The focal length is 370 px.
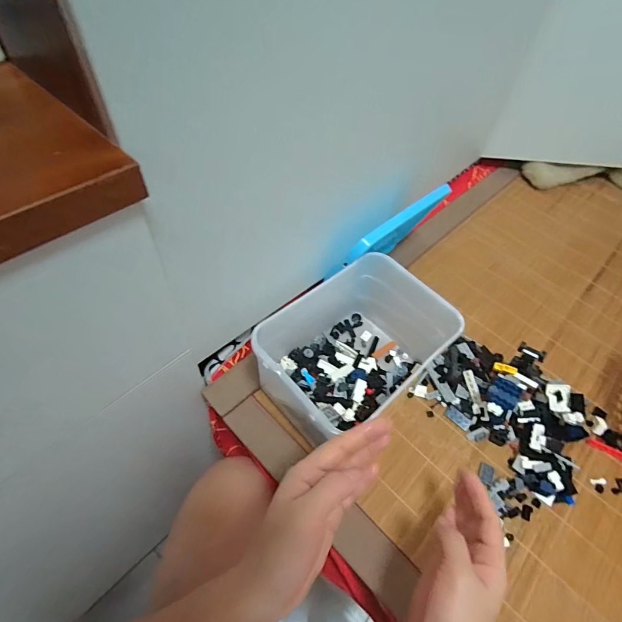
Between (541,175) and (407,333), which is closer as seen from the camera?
(407,333)

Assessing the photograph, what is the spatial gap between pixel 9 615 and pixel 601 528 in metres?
0.672

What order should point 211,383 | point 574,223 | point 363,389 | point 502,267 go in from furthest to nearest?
1. point 574,223
2. point 502,267
3. point 211,383
4. point 363,389

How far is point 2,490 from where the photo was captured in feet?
1.097

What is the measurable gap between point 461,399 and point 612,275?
0.430 m

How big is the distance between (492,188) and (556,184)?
0.531 ft

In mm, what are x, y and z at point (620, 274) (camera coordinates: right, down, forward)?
(560, -67, 677)

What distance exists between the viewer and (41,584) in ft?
1.419

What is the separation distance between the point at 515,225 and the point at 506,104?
250 mm

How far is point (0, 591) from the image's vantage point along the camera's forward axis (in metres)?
0.396

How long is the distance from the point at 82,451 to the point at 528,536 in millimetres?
482

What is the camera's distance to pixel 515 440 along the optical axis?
46.7cm

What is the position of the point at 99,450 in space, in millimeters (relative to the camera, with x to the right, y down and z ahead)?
(-227, 150, 403)

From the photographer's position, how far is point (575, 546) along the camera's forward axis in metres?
0.407

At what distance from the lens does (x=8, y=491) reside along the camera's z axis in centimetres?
34.1

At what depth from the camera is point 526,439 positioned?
18.39 inches

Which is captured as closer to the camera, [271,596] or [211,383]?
[271,596]

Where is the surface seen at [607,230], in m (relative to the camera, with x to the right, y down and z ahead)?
(0.598, -0.163, 0.755)

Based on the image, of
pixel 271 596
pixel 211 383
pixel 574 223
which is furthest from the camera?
pixel 574 223

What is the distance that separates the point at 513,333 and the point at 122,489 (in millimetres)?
586

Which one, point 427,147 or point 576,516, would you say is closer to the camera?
point 576,516

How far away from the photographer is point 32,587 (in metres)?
0.425

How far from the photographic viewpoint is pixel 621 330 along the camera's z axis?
0.594 metres
